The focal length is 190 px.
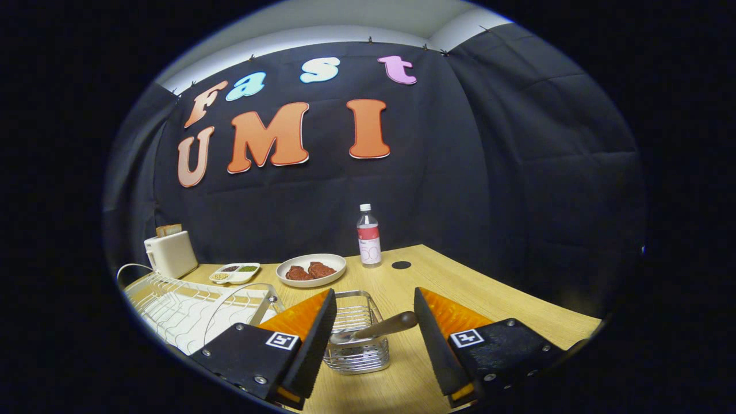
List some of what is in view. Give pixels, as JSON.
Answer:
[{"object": "basket", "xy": [355, 345]}, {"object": "spoon", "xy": [381, 327]}]

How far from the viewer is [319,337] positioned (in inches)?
3.32

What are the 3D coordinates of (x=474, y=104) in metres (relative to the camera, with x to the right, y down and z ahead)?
(0.515, -0.642, 0.700)

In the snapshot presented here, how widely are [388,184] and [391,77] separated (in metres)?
0.620

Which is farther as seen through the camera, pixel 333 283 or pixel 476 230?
pixel 476 230

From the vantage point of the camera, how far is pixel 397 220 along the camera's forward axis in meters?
0.705

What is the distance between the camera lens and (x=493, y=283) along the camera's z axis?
0.921 ft

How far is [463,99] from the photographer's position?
0.703 m

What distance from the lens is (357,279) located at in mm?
417

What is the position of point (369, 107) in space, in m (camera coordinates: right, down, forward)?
(-0.015, -0.502, 0.657)

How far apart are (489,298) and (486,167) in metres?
0.728

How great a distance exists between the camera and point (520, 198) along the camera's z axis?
609 mm

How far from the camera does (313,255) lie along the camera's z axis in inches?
21.81

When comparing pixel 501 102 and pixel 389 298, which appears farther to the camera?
pixel 501 102

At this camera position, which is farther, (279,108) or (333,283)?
(279,108)

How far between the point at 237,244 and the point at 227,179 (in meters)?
0.299

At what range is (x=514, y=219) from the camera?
2.117 feet

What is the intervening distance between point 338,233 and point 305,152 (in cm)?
36.3
